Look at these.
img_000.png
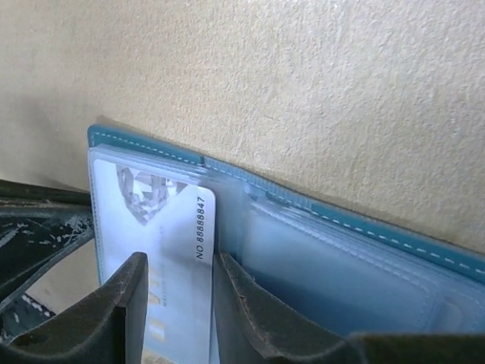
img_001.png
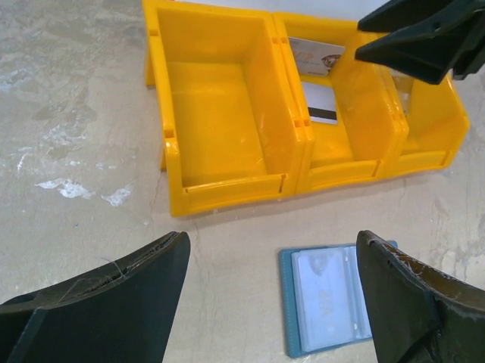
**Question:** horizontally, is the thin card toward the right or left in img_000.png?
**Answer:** left

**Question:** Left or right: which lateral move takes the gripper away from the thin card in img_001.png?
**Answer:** left

